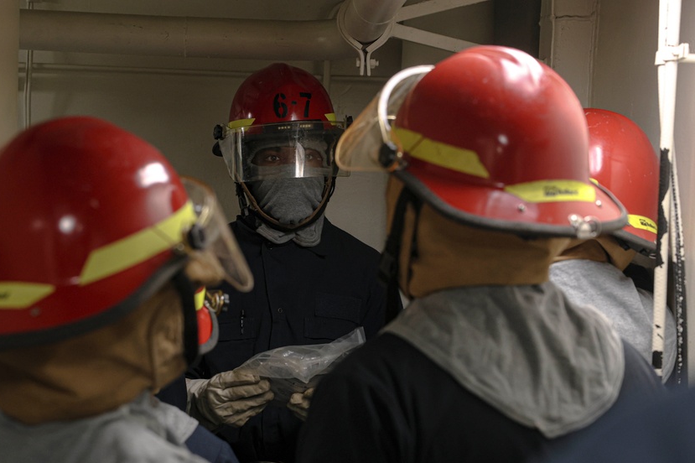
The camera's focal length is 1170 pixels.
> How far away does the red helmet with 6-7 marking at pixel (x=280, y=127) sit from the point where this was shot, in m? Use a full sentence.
The red helmet with 6-7 marking at pixel (x=280, y=127) lies at roughly 2.461m from the camera.
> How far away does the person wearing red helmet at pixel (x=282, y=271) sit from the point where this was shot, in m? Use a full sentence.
The person wearing red helmet at pixel (x=282, y=271) lies at roughly 2.426m from the camera.
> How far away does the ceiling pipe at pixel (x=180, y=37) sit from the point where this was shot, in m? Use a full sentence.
The ceiling pipe at pixel (x=180, y=37) lies at roughly 2.838m from the camera.
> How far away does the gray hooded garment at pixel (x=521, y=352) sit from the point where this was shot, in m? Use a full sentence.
The gray hooded garment at pixel (x=521, y=352) lies at roughly 1.554m from the camera.
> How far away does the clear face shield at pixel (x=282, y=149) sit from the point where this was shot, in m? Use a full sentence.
The clear face shield at pixel (x=282, y=149) lies at roughly 2.481m from the camera.
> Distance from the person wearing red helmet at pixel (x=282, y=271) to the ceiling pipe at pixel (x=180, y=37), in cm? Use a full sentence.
The 3D distance between the ceiling pipe at pixel (x=180, y=37) and the person wearing red helmet at pixel (x=282, y=271) comes to 74.6cm.
